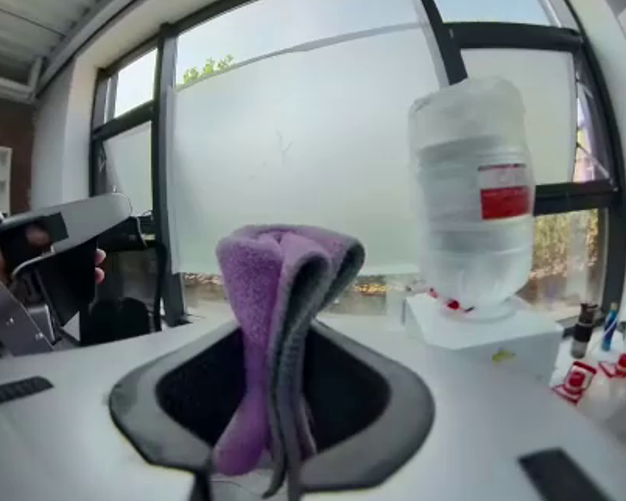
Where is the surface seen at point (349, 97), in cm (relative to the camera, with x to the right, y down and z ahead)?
(20.0, -72.3, 98.2)

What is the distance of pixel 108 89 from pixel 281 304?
2.651 meters

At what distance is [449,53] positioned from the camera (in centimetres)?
76.6

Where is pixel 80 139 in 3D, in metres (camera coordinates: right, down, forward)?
(-1.981, -0.875, 1.257)

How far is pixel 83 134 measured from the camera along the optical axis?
50.14 inches

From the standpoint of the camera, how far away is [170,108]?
1210 millimetres

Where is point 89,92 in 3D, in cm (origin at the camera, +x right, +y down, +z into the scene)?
(-198.3, -134.6, 120.4)

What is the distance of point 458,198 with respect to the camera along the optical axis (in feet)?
1.328

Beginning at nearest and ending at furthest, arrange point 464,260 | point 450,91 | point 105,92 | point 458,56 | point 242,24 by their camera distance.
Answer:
point 450,91 → point 464,260 → point 458,56 → point 242,24 → point 105,92

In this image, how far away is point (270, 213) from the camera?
1190 mm

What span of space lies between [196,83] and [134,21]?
2.645ft

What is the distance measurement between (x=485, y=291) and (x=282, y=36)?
4.846 feet

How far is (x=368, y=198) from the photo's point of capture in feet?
3.495

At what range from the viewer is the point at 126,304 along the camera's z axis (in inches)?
36.71

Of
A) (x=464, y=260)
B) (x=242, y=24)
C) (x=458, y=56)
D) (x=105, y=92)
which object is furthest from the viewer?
(x=105, y=92)

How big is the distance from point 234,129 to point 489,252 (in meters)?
1.268

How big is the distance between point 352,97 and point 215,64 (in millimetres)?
924

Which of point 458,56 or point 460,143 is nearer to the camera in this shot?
point 460,143

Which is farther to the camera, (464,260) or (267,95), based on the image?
(267,95)

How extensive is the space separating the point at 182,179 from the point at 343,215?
1021 millimetres

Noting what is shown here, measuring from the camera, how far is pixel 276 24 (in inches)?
38.16

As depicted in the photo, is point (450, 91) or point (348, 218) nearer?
point (450, 91)

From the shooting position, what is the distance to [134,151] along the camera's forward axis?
137.1 centimetres
